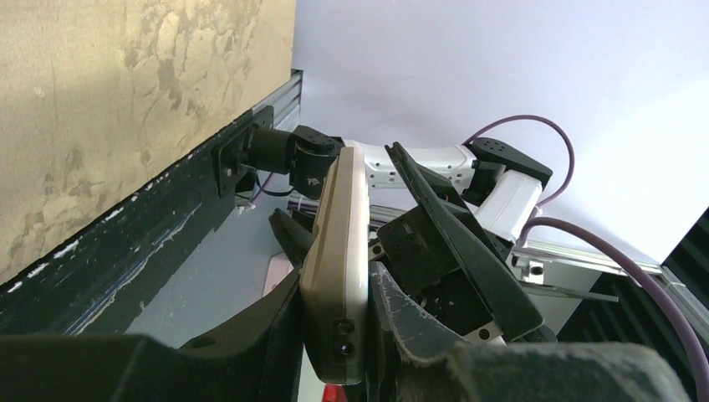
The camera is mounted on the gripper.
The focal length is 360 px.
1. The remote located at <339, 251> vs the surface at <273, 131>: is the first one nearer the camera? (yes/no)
yes
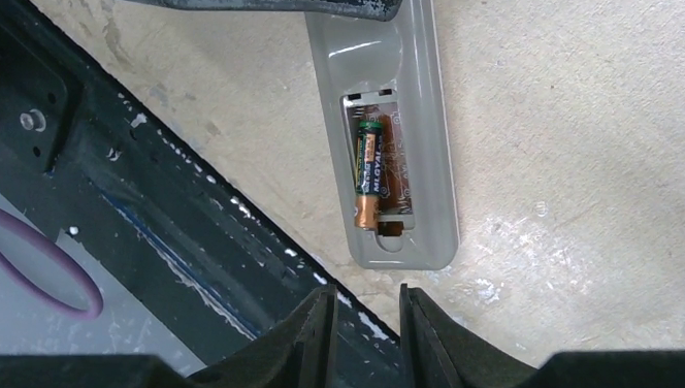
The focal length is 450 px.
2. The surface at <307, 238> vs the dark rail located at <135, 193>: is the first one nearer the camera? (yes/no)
yes
